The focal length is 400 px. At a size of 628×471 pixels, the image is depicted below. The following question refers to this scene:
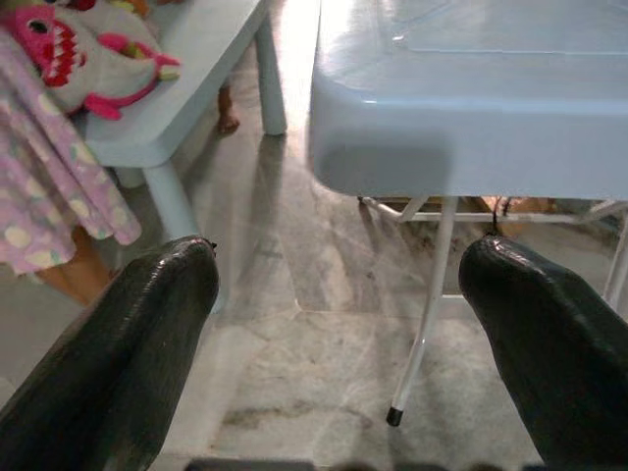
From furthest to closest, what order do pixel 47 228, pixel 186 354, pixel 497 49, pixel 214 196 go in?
pixel 214 196
pixel 47 228
pixel 497 49
pixel 186 354

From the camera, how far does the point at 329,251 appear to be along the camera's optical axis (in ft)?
3.21

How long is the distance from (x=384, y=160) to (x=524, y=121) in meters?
0.05

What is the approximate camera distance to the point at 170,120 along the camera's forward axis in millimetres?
589

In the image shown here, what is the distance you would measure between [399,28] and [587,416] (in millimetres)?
158

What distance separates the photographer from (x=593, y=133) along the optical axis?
12.7cm

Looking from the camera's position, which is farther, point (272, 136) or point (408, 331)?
point (272, 136)

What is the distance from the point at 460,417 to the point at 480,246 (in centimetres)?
76.6

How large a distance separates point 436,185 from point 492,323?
0.07 m

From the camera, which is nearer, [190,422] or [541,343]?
[541,343]

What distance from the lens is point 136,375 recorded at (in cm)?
6.2

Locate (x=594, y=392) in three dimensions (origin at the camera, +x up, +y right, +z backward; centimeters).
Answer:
(-2.4, 4.2, -6.2)

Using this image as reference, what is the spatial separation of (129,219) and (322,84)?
0.55m

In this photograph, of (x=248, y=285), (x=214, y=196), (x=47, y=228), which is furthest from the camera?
(x=214, y=196)

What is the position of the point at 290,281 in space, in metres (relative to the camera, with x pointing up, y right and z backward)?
(-0.106, -0.067, -0.928)

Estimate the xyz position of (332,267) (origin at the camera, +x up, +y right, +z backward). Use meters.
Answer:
(-0.076, 0.029, -0.950)

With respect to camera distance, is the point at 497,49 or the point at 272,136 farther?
the point at 272,136

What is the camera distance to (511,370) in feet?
0.27

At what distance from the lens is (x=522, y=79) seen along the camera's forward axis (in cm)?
13.6

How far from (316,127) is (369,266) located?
82.4 cm

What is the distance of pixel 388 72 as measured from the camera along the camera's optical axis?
0.14m

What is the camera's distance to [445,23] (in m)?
0.17

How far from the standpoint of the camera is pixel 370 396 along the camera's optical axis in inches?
30.39
